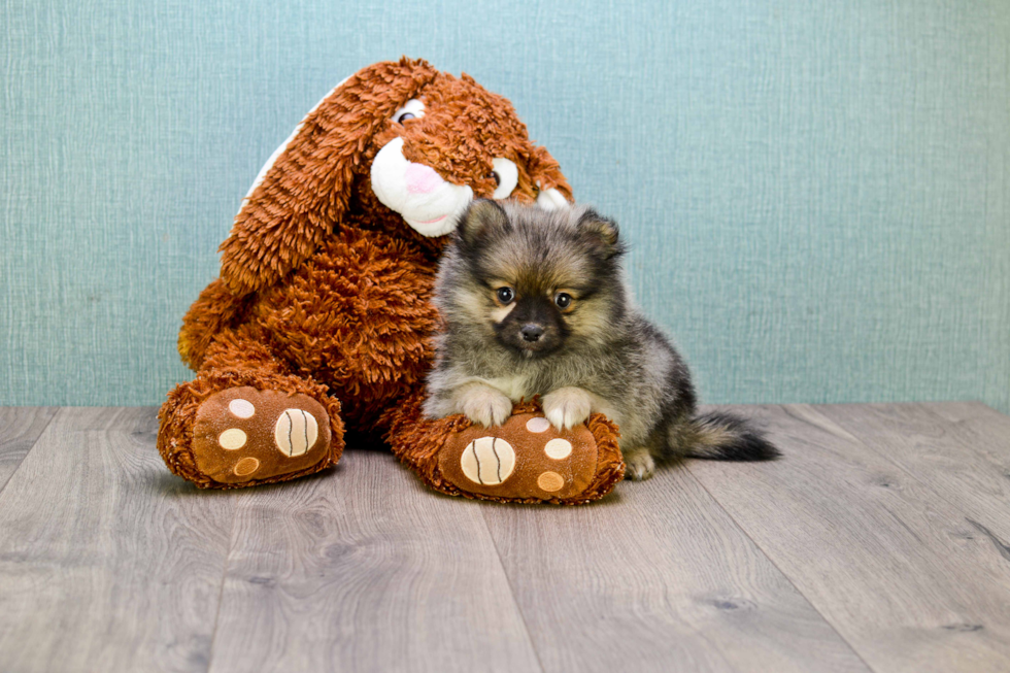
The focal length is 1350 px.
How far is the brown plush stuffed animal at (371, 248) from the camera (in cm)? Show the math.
Edges: (157, 435), (617, 435)
Real size ≈ 29.9 cm
Size in the image = 617 − 157 = 460 px
Distance from the camera = focal length × real size / size in the image = 1350 × 29.9 / 460 = 87.8 cm
